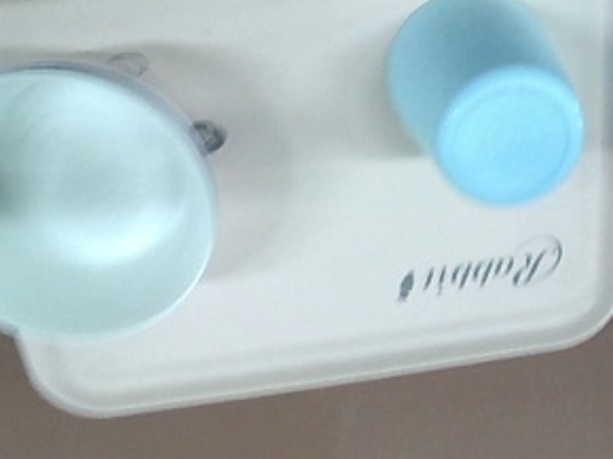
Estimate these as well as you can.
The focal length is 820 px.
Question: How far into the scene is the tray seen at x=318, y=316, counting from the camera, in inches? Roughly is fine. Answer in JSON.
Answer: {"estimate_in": 17}

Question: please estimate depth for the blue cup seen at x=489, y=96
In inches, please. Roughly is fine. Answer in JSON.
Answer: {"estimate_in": 11}

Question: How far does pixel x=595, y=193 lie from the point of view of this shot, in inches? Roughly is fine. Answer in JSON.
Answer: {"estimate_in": 16}

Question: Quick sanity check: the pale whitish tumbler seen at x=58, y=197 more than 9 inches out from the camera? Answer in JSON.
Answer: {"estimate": true}

